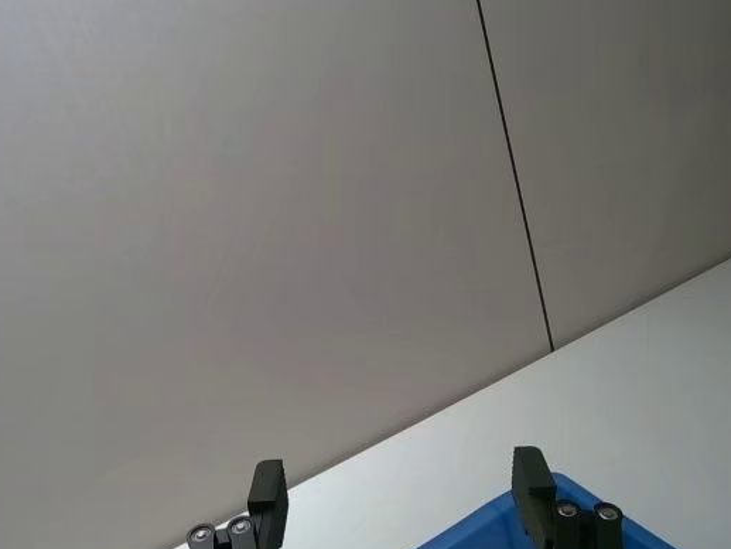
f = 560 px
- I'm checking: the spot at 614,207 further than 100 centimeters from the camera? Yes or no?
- No.
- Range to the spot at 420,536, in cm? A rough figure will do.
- About 46 centimeters.
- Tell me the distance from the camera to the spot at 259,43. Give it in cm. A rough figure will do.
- About 50 centimeters.
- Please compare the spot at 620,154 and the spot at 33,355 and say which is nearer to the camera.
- The spot at 33,355.
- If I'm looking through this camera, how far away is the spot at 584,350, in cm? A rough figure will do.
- About 66 centimeters.
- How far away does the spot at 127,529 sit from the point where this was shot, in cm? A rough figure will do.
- About 52 centimeters.
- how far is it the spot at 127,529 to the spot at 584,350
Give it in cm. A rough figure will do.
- About 53 centimeters.
